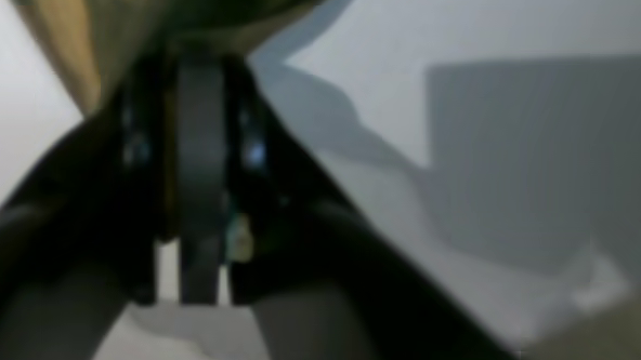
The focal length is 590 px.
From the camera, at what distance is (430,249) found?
14.4cm

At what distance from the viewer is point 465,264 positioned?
0.143 m

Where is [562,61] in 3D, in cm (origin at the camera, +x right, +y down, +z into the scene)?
(4.2, -2.2, 11.5)

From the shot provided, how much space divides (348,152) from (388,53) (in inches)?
0.99

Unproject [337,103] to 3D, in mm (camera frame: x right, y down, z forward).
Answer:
(3, -17, 131)

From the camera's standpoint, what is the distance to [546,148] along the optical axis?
4.89 inches

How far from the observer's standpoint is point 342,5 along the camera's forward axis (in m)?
0.120

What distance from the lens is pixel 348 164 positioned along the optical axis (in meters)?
0.138

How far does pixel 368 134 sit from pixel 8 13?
0.328 feet

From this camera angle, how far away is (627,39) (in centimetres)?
11.0

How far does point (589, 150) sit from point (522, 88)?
0.017 metres

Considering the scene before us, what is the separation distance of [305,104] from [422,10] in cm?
3.2

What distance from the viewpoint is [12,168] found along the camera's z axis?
0.566 feet

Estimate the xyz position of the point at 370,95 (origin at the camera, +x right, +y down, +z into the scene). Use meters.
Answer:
(0.010, -0.018, 0.129)

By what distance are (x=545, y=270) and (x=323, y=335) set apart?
0.254ft

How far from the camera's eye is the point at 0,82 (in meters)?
0.156

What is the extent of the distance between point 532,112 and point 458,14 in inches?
0.92

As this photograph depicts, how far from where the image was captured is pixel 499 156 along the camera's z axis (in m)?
0.128
